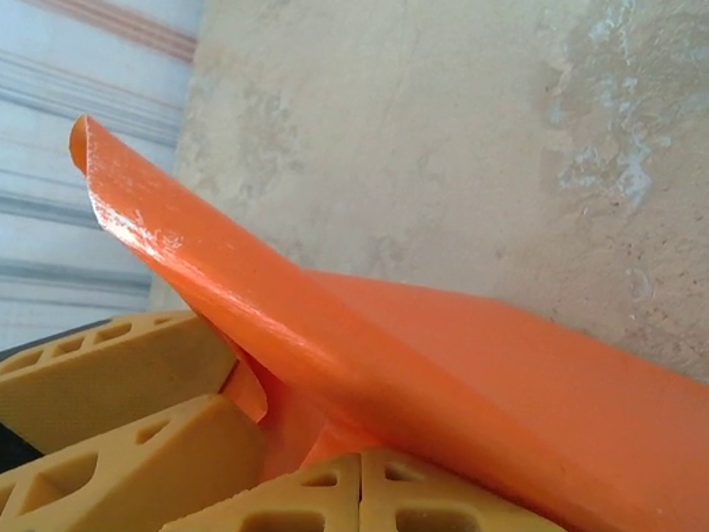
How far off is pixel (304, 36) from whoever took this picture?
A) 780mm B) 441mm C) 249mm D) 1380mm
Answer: B
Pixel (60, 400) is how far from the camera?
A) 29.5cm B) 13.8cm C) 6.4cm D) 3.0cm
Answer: B
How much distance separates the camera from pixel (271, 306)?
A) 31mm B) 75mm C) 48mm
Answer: B
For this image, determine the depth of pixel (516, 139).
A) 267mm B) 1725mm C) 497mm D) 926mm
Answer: A
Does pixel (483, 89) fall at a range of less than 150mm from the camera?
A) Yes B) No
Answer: B
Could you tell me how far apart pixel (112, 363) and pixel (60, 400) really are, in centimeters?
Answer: 1.6cm
